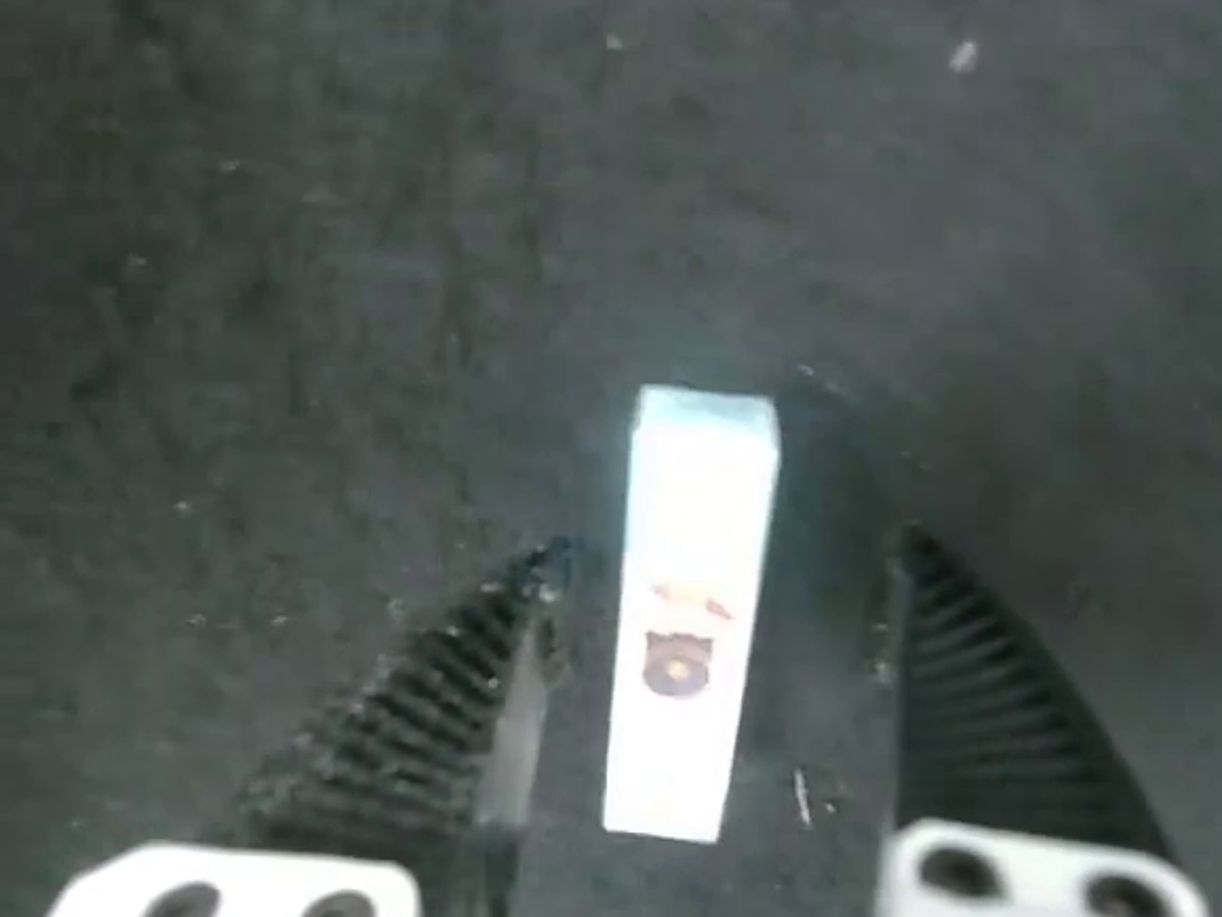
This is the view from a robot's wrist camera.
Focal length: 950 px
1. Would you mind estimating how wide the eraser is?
roughly 17 millimeters
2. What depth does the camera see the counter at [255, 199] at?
roughly 112 millimeters
